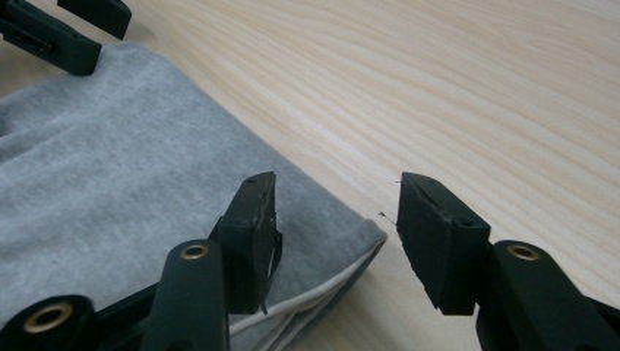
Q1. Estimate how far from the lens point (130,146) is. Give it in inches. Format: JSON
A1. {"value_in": 5.6}

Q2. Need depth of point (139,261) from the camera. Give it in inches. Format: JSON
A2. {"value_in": 3.8}

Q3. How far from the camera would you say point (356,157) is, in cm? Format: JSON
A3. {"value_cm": 16.9}

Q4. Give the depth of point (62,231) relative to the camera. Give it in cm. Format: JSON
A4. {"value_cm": 10.8}

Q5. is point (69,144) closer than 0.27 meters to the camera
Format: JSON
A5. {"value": true}

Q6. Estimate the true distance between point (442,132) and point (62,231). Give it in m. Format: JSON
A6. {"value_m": 0.176}

